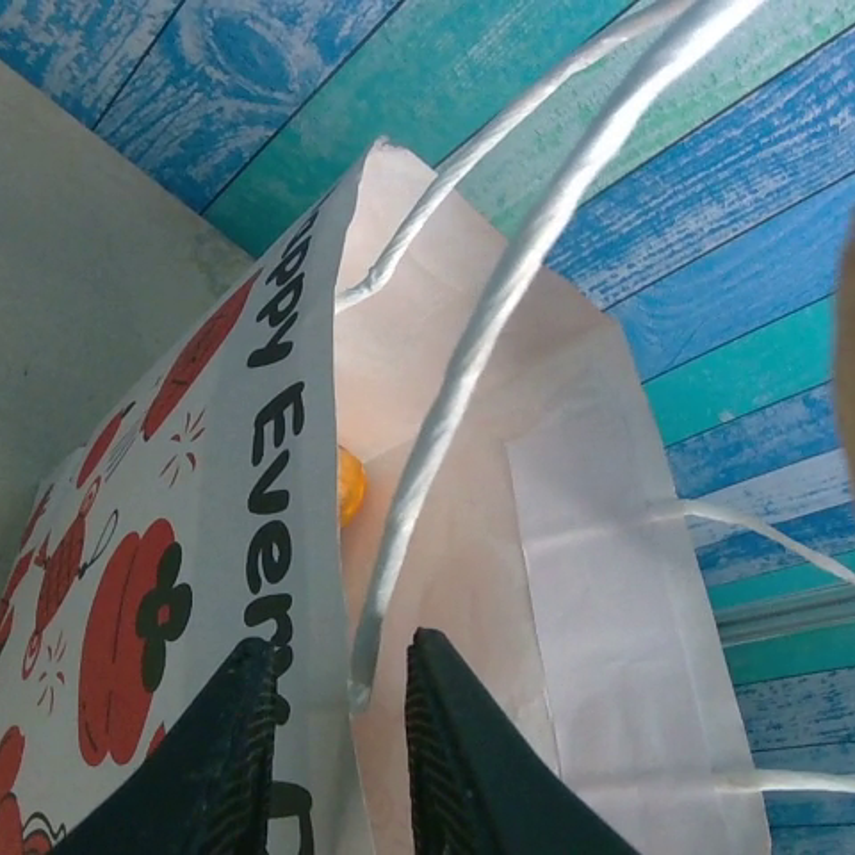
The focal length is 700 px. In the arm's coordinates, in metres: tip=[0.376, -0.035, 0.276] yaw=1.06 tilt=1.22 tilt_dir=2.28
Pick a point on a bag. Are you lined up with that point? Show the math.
Bag: at (182, 535)
Spot straight below the gripper: (315, 677)
Error right in the image ≈ 0.004 m
Error up in the image ≈ 0.042 m
Image right, in the arm's axes = (cos(yaw), sin(yaw)) = (cos(1.06), sin(1.06)) = (0.489, 0.872)
Image up, in the arm's axes = (-sin(yaw), cos(yaw)) = (-0.872, 0.489)
Move = error right · image right + error up · image up = 0.004 · (0.489, 0.872) + 0.042 · (-0.872, 0.489) = (-0.035, 0.024) m
Target = tip + move = (0.376, -0.035) + (-0.035, 0.024) = (0.341, -0.011) m
Distance to move = √((-0.035)² + 0.024²) = 0.042 m
Lined up (within 0.02 m)? 0.042 ≥ 0.02, so no
